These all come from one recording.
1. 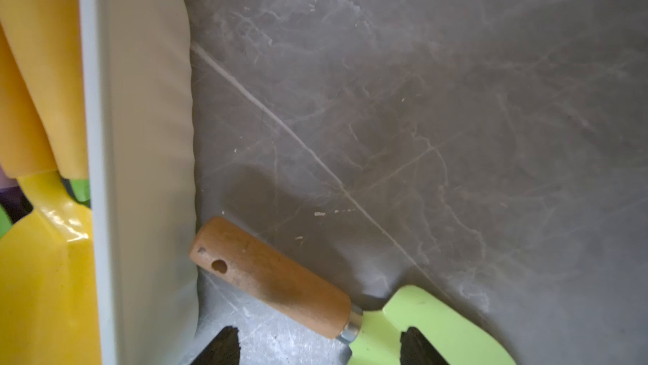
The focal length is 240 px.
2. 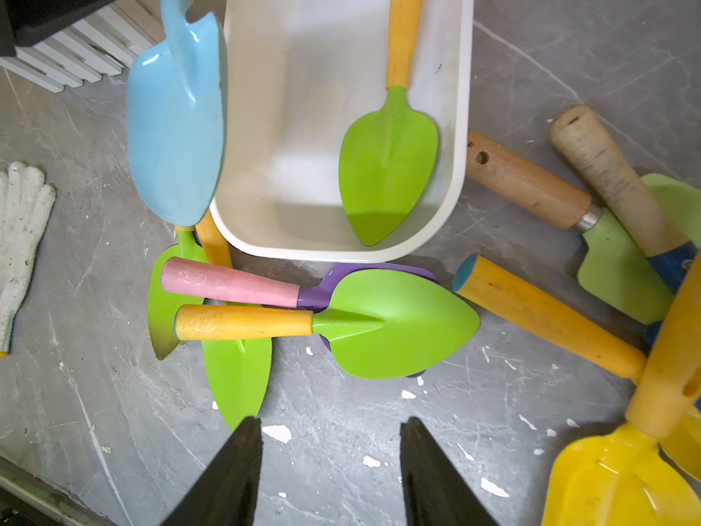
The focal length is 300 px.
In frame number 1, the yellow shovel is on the left.
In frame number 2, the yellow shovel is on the right.
